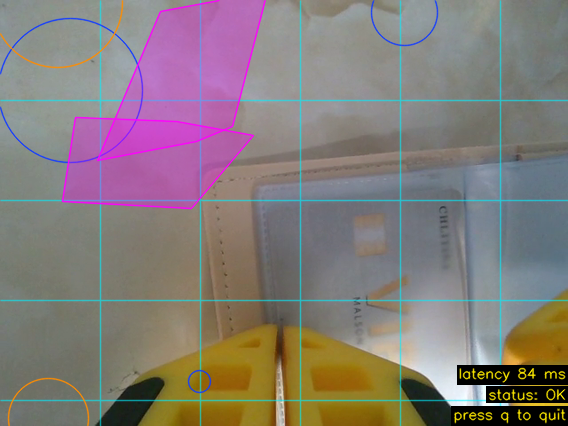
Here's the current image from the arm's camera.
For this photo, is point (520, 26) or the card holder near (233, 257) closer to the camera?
the card holder near (233, 257)
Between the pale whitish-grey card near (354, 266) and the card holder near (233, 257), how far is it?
3.8 centimetres
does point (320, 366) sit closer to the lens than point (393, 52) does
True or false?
true
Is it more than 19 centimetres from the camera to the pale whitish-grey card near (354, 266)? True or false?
false
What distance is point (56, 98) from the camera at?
7.7 centimetres
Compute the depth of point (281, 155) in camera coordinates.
9.9 centimetres
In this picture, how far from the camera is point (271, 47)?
9.7 centimetres
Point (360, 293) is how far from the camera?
10.8 centimetres
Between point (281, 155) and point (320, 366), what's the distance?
5.6 centimetres
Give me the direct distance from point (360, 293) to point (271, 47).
7.7 centimetres
